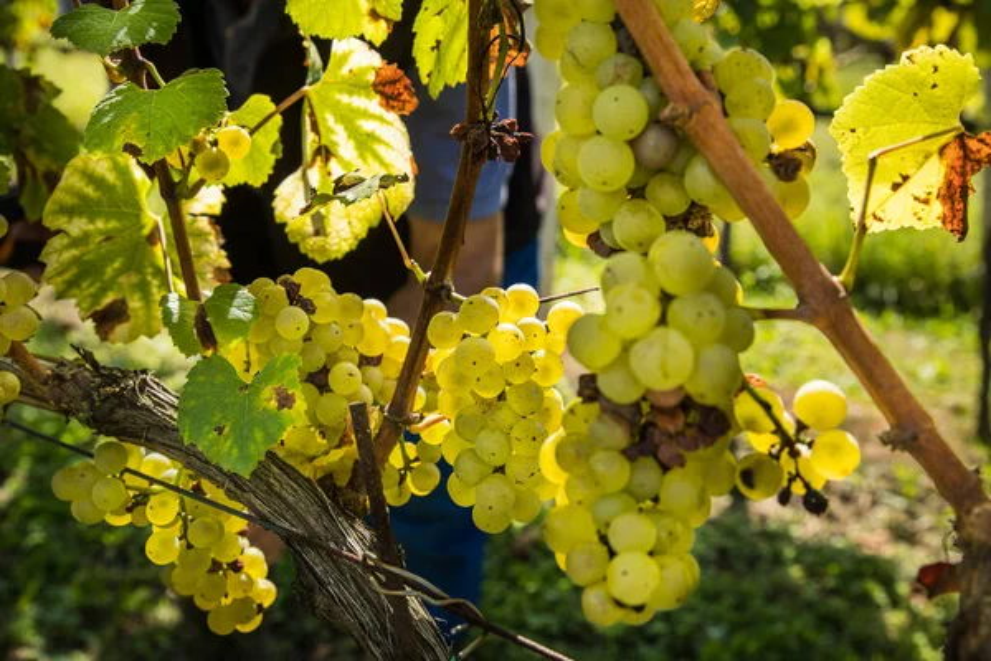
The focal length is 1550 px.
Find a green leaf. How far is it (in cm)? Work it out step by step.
Pixel: (346, 154)
Edge pixels: (326, 260), (367, 45)
Size in pixels = sqrt((367 - 326)**2 + (260 - 45)**2) = 219 px
True size ~ 12.6 cm
Distance from the camera = focal length * true size / size in pixels = 1550 * 12.6 / 219 = 89.2 cm
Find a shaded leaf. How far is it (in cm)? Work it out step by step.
Pixel: (897, 123)
Edge pixels: (871, 230), (937, 47)
Size in pixels = sqrt((937 - 871)**2 + (230 - 47)**2) = 195 px
True size ~ 8.9 cm
Distance from the camera = focal length * true size / size in pixels = 1550 * 8.9 / 195 = 70.7 cm
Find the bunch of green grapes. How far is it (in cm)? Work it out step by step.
Pixel: (496, 404)
Edge pixels: (483, 529), (509, 288)
Size in pixels = sqrt((509 - 483)**2 + (529 - 288)**2) = 242 px
True size ~ 11.7 cm
Distance from the camera = focal length * true size / size in pixels = 1550 * 11.7 / 242 = 74.9 cm
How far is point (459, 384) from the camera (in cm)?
74.7
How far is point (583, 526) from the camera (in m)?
0.64
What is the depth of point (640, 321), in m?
0.60
